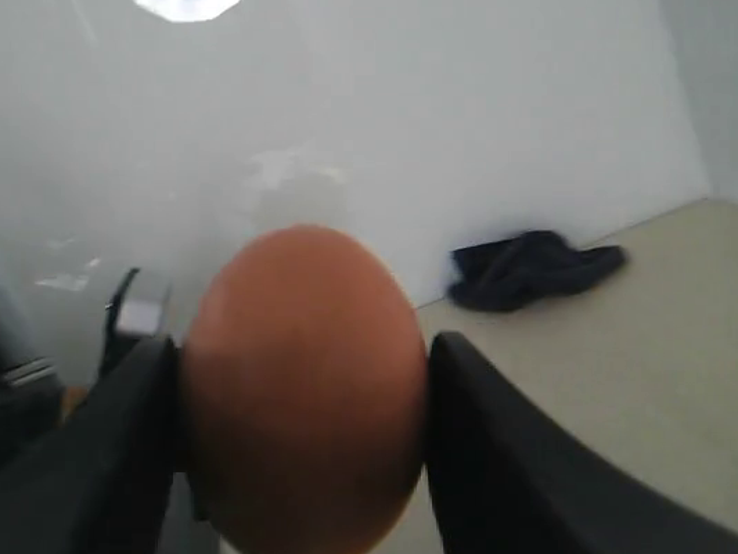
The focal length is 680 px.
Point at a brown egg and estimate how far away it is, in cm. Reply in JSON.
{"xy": [303, 352], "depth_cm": 10.5}
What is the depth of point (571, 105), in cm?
87.1
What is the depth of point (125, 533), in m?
0.088
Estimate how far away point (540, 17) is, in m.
0.831
